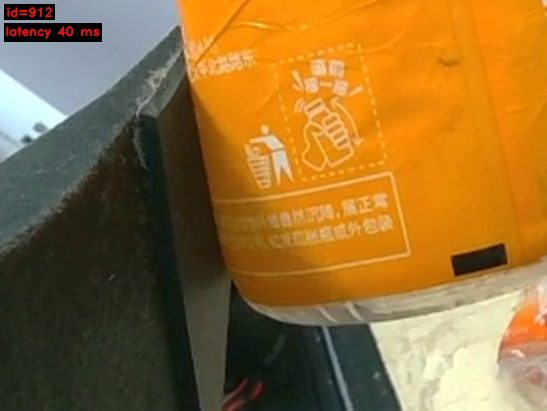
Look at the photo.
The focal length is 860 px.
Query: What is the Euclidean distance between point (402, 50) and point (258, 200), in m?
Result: 0.030 m
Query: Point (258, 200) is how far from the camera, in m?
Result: 0.124 m
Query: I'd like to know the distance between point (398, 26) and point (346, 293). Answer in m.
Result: 0.039 m
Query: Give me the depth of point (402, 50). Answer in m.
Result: 0.112 m
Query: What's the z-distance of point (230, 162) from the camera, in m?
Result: 0.124 m
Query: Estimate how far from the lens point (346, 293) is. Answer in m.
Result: 0.124 m
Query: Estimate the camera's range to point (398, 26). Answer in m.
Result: 0.112 m
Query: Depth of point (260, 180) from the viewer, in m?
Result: 0.123 m
